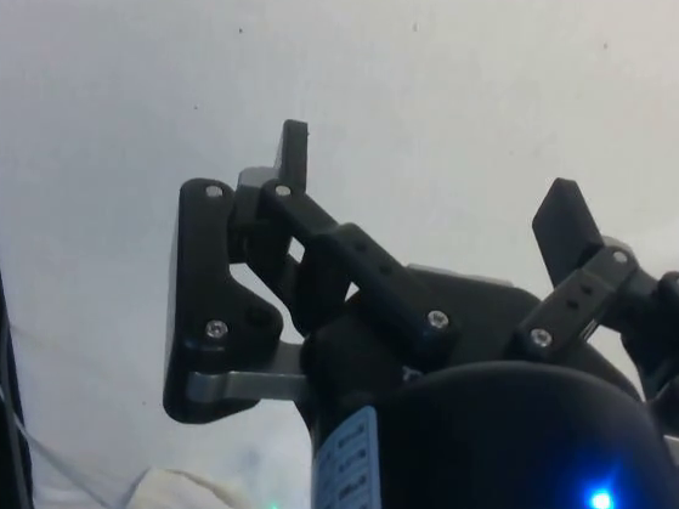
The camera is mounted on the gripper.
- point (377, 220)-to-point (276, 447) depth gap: 8 inches
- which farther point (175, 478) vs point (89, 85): point (175, 478)
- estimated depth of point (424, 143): 21 inches
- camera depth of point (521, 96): 20 inches
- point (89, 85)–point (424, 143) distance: 10 inches
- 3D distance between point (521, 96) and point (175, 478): 22 inches
